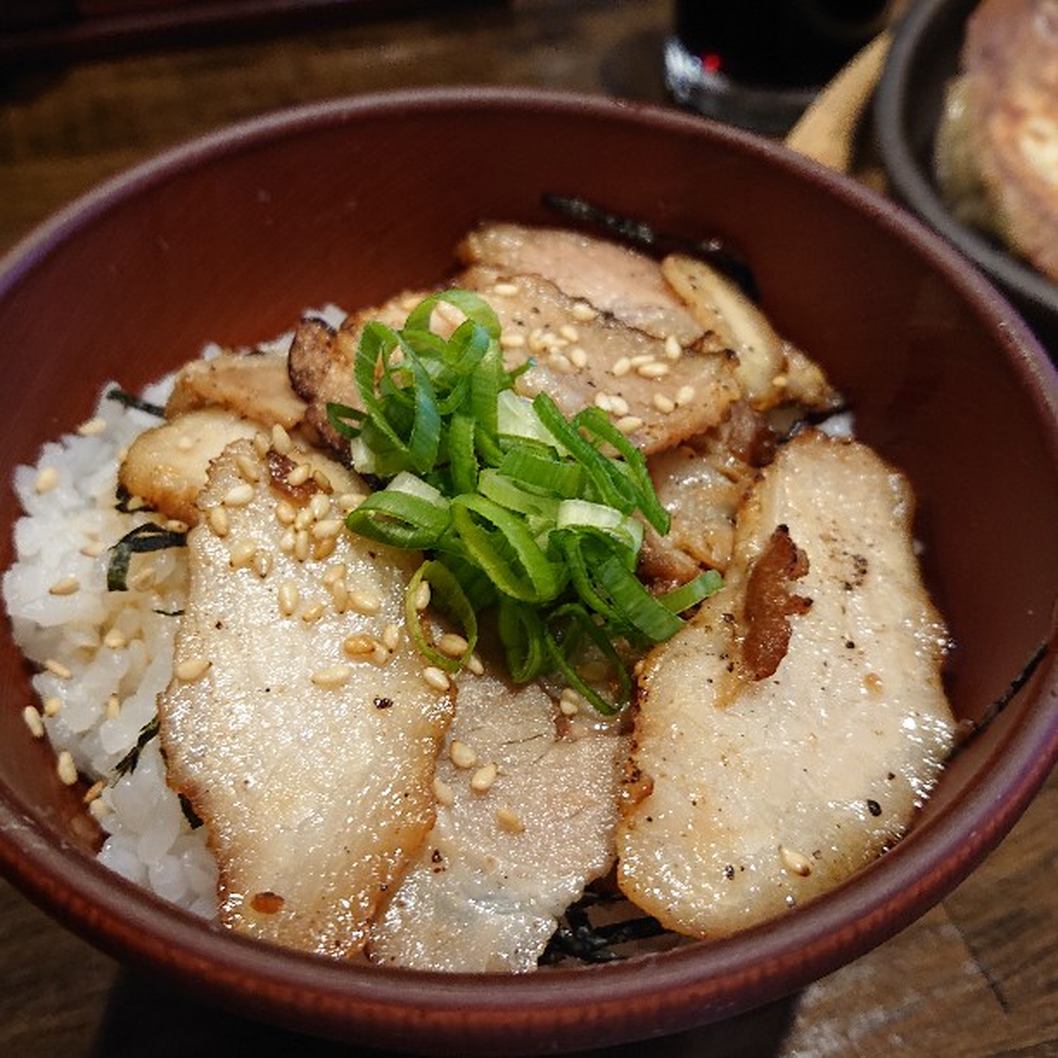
What distance separates the grilled pork slice at (298, 704) from pixel (1043, 896)?
=> 0.107m
What distance separates the sliced green onion at (443, 605) from the shredded nori at (657, 239)?
=> 0.080m
What distance separates the chopped scallion topping at (507, 505) from pixel (332, 156)?
=> 0.076m
What distance separates pixel (882, 623) from pixel (225, 194)?
=> 0.113m
